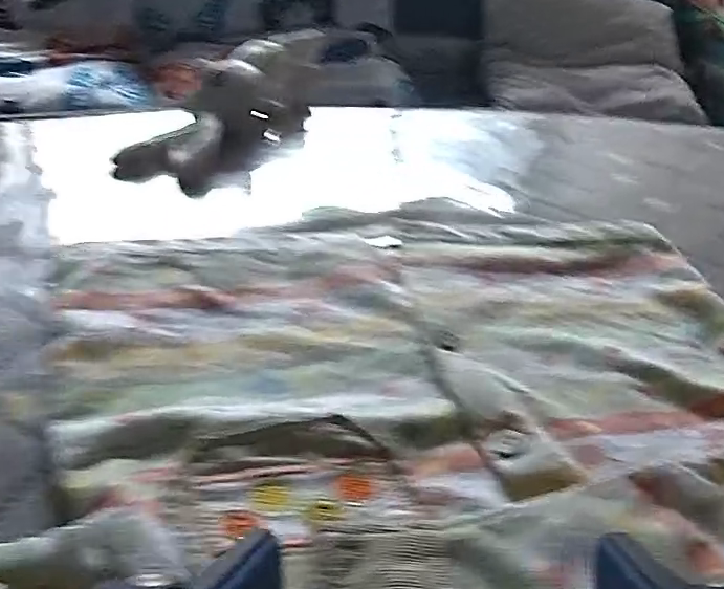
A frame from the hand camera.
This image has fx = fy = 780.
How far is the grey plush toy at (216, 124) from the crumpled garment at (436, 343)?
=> 0.235 m
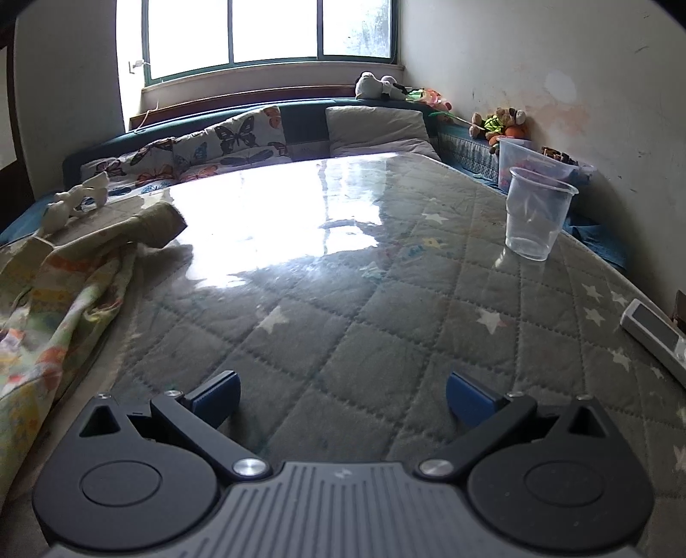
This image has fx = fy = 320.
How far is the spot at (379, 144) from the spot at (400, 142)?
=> 0.120 m
